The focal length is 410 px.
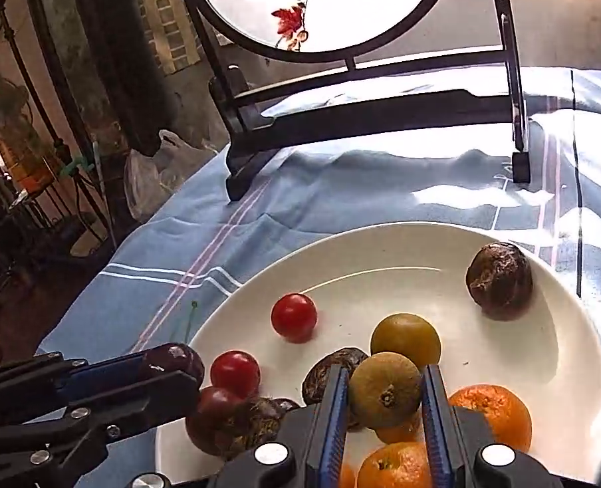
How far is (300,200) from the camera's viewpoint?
1.410 feet

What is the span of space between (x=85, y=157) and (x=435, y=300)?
6.454ft

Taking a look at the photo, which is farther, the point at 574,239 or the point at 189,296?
the point at 189,296

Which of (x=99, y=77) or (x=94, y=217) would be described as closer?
(x=99, y=77)

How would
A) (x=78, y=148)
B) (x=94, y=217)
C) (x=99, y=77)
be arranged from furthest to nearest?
(x=94, y=217) > (x=78, y=148) > (x=99, y=77)

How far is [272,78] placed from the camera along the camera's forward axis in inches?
51.62

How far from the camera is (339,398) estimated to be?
0.104 metres

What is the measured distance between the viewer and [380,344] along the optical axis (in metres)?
0.213

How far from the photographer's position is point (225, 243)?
16.85 inches

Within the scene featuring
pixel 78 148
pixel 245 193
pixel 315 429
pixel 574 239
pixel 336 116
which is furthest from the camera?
pixel 78 148

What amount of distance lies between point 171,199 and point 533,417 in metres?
0.523

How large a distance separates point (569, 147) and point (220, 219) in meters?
0.400

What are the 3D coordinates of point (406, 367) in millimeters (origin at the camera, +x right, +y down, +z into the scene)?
(31, 37, 116)

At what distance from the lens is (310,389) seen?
0.217 m

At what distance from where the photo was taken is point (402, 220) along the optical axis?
35.5 cm

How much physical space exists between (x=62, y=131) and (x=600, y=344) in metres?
2.280

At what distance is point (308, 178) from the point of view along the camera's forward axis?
0.466 m

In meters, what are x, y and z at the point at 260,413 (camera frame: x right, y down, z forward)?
(-0.022, 0.082, 0.188)

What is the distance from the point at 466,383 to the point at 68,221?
10.616ft

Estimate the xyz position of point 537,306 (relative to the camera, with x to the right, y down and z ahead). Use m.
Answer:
(0.134, 0.035, 0.204)

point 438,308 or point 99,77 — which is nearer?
point 438,308

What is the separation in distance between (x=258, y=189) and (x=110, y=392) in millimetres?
387

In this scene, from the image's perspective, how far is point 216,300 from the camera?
13.67 inches
